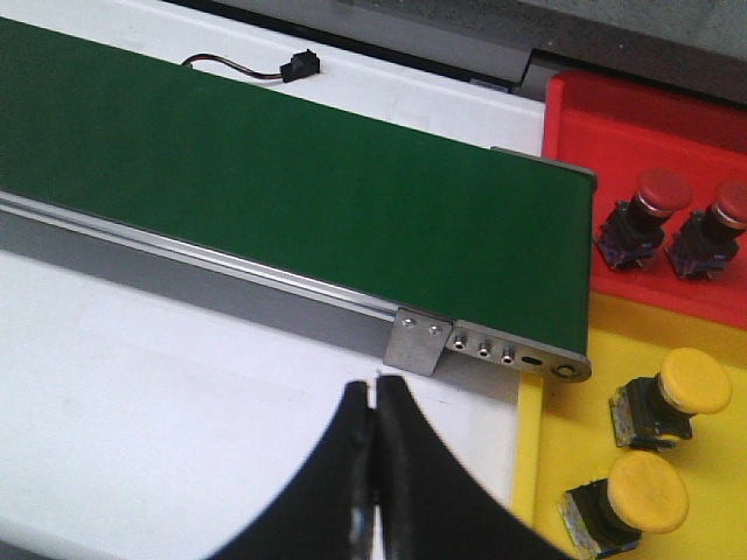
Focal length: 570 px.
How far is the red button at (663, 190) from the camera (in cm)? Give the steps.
True span ≈ 3.5 cm
Edges: (639, 190), (691, 190)
Span in pixels = 691 - 639 = 52 px
Depth = focal length * true span / span in pixels = 570 * 3.5 / 52 = 38.4 cm
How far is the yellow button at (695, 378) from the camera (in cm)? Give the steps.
True span ≈ 3.6 cm
Edges: (695, 349), (695, 413)
Span in pixels = 413 - 349 = 64 px
Depth = focal length * true span / span in pixels = 570 * 3.6 / 64 = 32.1 cm
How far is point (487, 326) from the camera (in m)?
0.326
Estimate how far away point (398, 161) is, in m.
0.395
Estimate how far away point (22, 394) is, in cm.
34.6
